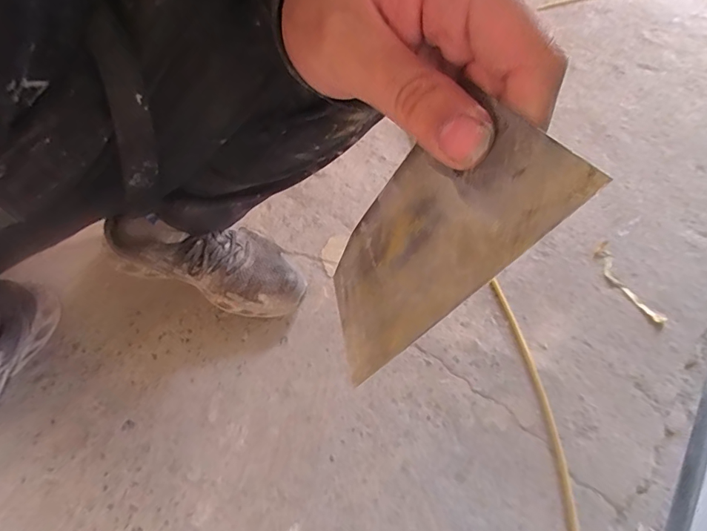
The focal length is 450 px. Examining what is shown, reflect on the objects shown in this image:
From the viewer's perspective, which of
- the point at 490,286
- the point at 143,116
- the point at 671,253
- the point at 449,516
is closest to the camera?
the point at 143,116

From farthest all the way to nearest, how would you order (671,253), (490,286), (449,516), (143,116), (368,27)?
(671,253)
(490,286)
(449,516)
(143,116)
(368,27)

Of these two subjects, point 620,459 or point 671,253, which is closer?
point 620,459

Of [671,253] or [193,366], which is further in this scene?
[671,253]

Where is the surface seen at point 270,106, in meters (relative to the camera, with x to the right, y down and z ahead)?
(-0.067, -0.129, 0.368)

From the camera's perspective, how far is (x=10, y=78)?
0.20 metres

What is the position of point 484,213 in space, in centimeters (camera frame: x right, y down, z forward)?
(4.4, -1.7, 15.1)

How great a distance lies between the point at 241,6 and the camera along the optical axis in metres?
0.34

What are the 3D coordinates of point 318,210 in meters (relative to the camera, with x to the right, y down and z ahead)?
(-0.059, -0.093, 0.759)

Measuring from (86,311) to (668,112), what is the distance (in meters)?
1.18

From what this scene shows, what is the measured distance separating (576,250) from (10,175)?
29.55 inches

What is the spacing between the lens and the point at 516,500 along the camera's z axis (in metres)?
0.54

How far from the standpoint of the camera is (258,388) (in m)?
0.59

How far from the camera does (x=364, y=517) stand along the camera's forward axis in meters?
0.52

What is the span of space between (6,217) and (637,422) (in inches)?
28.57

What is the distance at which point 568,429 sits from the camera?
0.59m

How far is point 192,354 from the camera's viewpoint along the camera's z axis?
61.0 centimetres

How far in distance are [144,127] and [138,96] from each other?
27mm

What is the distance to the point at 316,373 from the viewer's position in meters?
0.60

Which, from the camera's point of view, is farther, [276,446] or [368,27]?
[276,446]

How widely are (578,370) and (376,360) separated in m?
0.54

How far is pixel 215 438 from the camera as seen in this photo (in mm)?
552

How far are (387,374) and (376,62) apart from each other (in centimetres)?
50.3
